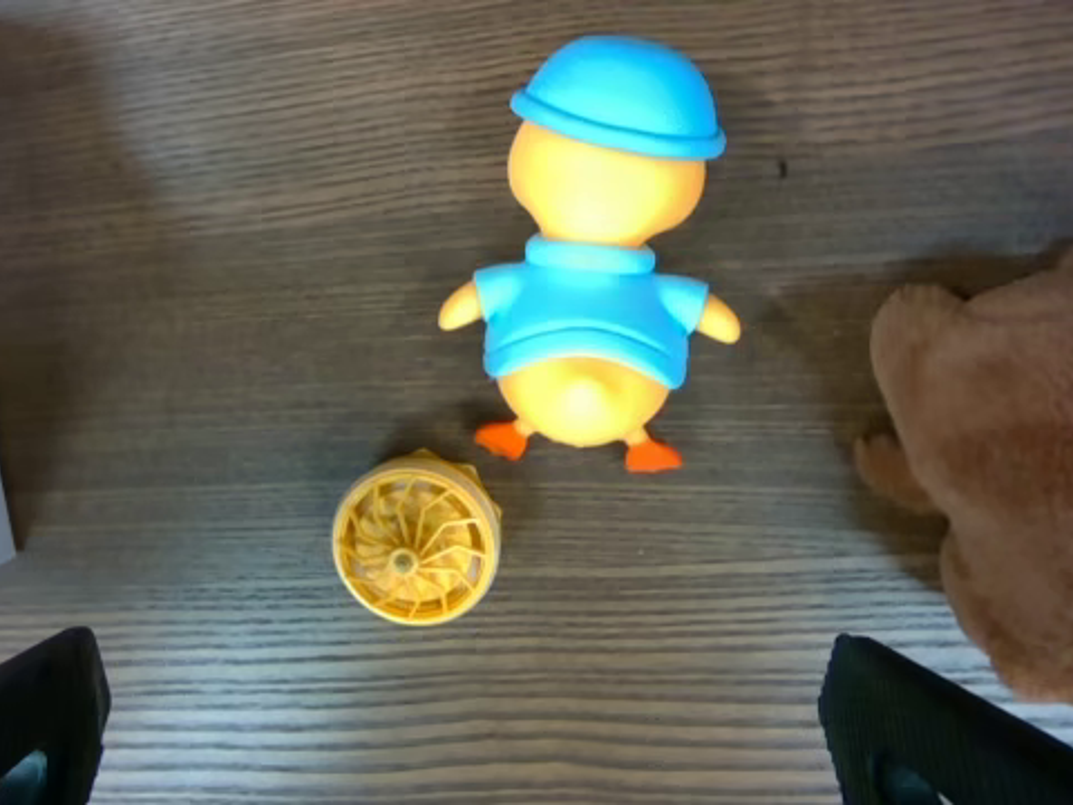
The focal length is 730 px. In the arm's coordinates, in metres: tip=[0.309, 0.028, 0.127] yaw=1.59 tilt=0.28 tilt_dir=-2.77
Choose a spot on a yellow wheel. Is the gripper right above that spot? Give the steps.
Yellow wheel: at (419, 515)
Spot straight below the gripper: (514, 442)
Offset right in the picture ≈ -0.028 m
Offset up in the picture ≈ -0.019 m
Picture right, in the arm's axes = (cos(yaw), sin(yaw)) = (cos(1.59), sin(1.59)) = (-0.019, 1.000)
Picture up, in the arm's axes = (-sin(yaw), cos(yaw)) = (-1.000, -0.019)
Move = offset right × picture right + offset up × picture up = -0.028 × (-0.019, 1.000) + (-0.019) × (-1.000, -0.019) = (0.020, -0.028) m
New position = tip + move = (0.309, 0.028) + (0.020, -0.028) = (0.329, 0.000) m
Length of the move = √(0.020² + (-0.028)²) = 0.034 m
Lined up (within 0.02 m)? 0.034 ≥ 0.02, so no
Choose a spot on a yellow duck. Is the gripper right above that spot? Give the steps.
Yellow duck: at (593, 320)
Spot straight below the gripper: (514, 442)
Offset right in the picture ≈ 0.021 m
Offset up in the picture ≈ 0.040 m
Picture right, in the arm's axes = (cos(yaw), sin(yaw)) = (cos(1.59), sin(1.59)) = (-0.019, 1.000)
Picture up, in the arm's axes = (-sin(yaw), cos(yaw)) = (-1.000, -0.019)
Move = offset right × picture right + offset up × picture up = 0.021 × (-0.019, 1.000) + 0.040 × (-1.000, -0.019) = (-0.040, 0.020) m
New position = tip + move = (0.309, 0.028) + (-0.040, 0.020) = (0.269, 0.048) m
Length of the move = √((-0.040)² + 0.020²) = 0.045 m
Lined up (within 0.02 m)? 0.045 ≥ 0.02, so no
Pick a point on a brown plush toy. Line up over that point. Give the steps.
Brown plush toy: at (1036, 372)
Spot straight below the gripper: (514, 442)
Offset right in the picture ≈ 0.112 m
Offset up in the picture ≈ 0.031 m
Picture right, in the arm's axes = (cos(yaw), sin(yaw)) = (cos(1.59), sin(1.59)) = (-0.019, 1.000)
Picture up, in the arm's axes = (-sin(yaw), cos(yaw)) = (-1.000, -0.019)
Move = offset right × picture right + offset up × picture up = 0.112 × (-0.019, 1.000) + 0.031 × (-1.000, -0.019) = (-0.033, 0.111) m
New position = tip + move = (0.309, 0.028) + (-0.033, 0.111) = (0.276, 0.139) m
Length of the move = √((-0.033)² + 0.111²) = 0.116 m
Lined up before the move (within 0.02 m)? 0.116 ≥ 0.02, so no
